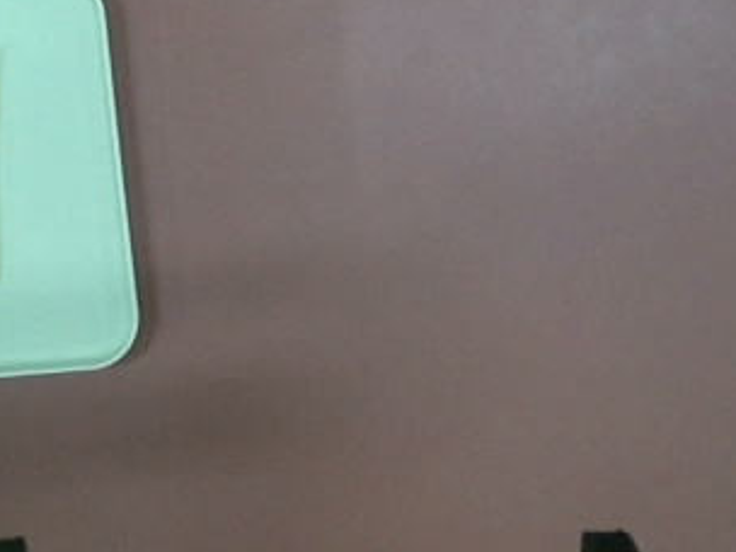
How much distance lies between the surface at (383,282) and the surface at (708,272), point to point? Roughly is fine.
approximately 21 cm

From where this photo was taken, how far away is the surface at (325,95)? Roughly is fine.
approximately 61 cm

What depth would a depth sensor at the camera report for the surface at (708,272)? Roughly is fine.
approximately 62 cm

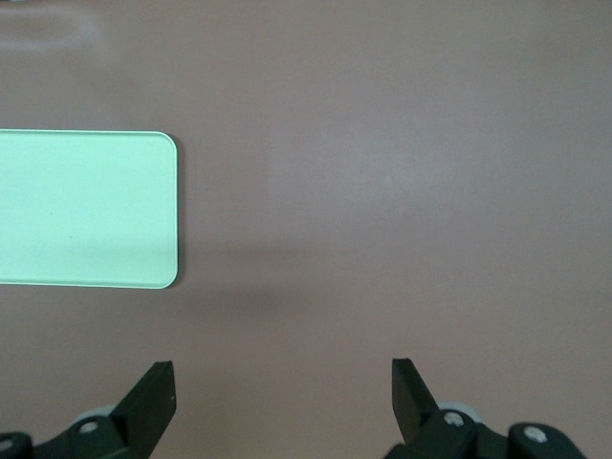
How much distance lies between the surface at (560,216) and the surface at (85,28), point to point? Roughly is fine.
approximately 85 cm

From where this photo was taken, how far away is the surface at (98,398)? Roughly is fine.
approximately 66 cm

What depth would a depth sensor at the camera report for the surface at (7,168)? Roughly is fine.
approximately 63 cm

